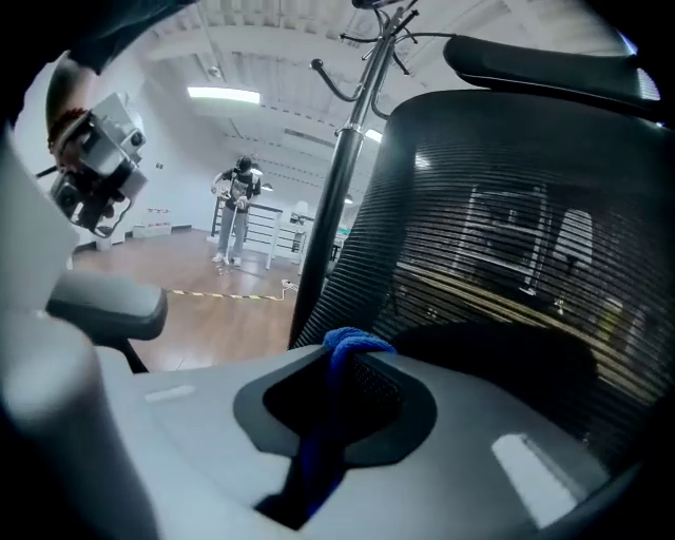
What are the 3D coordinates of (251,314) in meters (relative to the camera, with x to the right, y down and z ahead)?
(-0.735, 0.395, 1.207)

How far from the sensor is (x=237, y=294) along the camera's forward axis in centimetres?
142.4

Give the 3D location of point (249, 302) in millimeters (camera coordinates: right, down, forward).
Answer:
(-852, 327, 1376)

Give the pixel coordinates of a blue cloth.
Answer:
(345, 343)

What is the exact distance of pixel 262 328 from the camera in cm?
109.4

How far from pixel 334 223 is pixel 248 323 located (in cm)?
117.6

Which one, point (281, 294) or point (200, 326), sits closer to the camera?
point (200, 326)

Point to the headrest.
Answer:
(547, 63)

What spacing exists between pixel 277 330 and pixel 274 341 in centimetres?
12.4

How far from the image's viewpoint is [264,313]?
128.0 cm

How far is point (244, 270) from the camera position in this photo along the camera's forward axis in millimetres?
2080

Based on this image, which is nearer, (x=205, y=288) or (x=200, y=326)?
(x=200, y=326)

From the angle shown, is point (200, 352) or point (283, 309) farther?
point (283, 309)

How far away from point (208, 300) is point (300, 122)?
3.700 m

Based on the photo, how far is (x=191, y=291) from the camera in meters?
1.155

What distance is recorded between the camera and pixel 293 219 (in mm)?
2548

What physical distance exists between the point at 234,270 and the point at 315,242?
218.3cm

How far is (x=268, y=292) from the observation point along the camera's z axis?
1.671 meters

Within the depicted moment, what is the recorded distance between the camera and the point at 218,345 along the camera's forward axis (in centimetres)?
78.5
